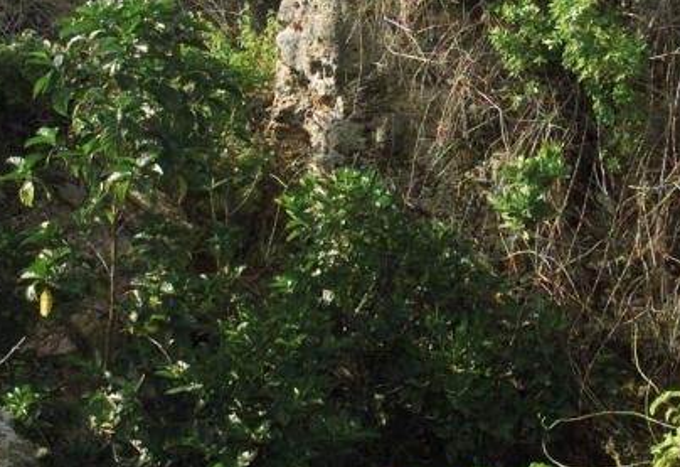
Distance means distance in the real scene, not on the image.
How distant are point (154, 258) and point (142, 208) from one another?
0.52m

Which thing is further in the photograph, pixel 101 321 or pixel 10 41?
pixel 10 41

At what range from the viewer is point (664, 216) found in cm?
670

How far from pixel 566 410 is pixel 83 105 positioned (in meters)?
2.44

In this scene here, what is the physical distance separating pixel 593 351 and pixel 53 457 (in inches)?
100.0

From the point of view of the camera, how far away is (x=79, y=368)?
5.77 m

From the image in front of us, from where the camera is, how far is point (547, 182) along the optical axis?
6652 millimetres

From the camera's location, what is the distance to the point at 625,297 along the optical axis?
6.70 meters

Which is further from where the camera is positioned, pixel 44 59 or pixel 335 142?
pixel 335 142

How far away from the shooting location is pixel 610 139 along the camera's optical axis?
6.87 metres

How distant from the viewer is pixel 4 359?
549cm

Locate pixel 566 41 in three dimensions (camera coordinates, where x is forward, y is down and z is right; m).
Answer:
(6.74, -0.90, 1.06)

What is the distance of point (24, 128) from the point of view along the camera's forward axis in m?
7.76

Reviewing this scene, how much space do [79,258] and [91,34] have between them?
93 cm

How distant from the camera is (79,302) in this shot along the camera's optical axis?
6081mm

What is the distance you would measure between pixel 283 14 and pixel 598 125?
6.05ft

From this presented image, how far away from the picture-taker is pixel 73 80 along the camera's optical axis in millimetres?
5761

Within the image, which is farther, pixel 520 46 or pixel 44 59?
pixel 520 46

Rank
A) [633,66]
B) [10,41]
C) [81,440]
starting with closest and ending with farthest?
[81,440]
[633,66]
[10,41]

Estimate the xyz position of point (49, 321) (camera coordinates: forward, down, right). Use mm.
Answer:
(6132, 364, -1216)

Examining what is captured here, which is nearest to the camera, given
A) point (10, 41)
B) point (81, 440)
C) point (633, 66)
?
point (81, 440)

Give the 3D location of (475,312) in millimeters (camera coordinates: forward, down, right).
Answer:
(6367, 344, 594)

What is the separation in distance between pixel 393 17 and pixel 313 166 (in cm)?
84
